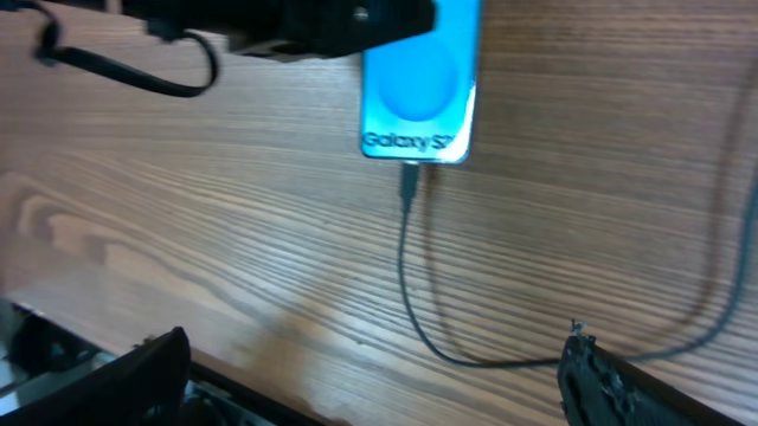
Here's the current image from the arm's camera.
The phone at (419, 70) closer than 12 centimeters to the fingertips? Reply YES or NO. NO
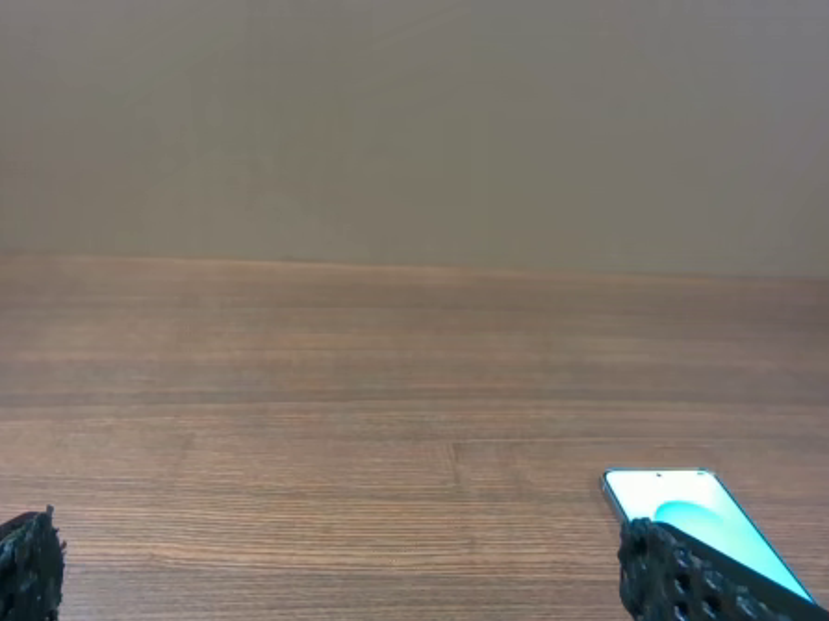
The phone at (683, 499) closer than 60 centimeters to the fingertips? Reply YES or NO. YES
